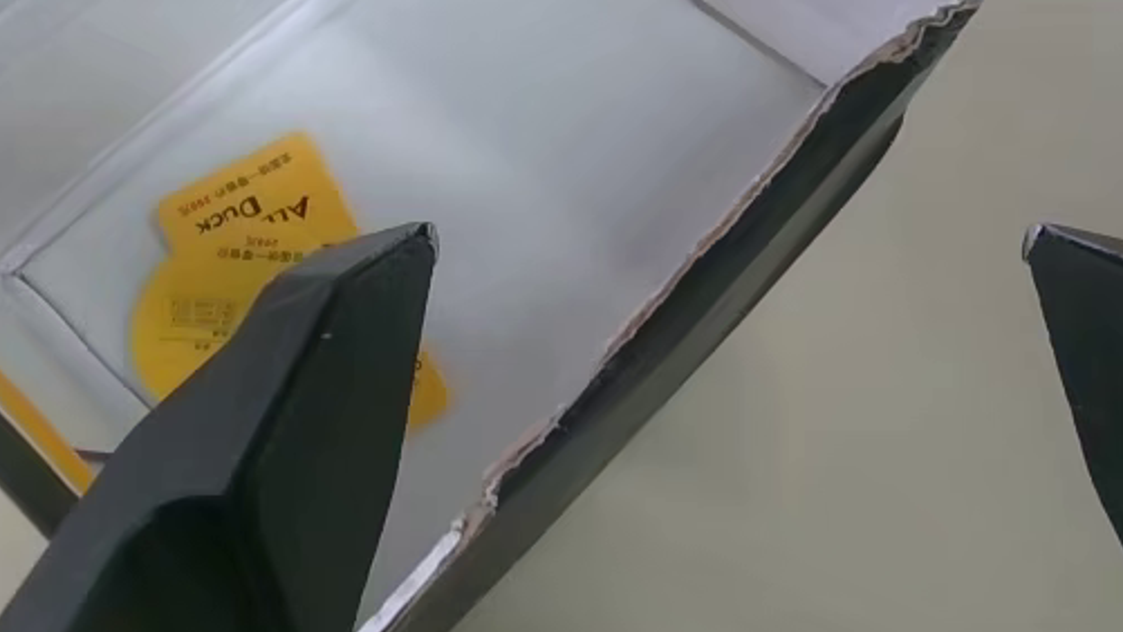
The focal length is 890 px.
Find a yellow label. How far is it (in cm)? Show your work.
Position in the image: (265, 209)
Edge pixels: (132, 325), (321, 163)
Span in the image = √((321 − 132)² + (325 − 163)²) = 249 px
Real span ≈ 4.9 cm
Depth = focal length × real span / span in the image = 890 × 4.9 / 249 = 17.5 cm
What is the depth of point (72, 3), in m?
0.161
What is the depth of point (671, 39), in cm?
20.7
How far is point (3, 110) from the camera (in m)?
0.162
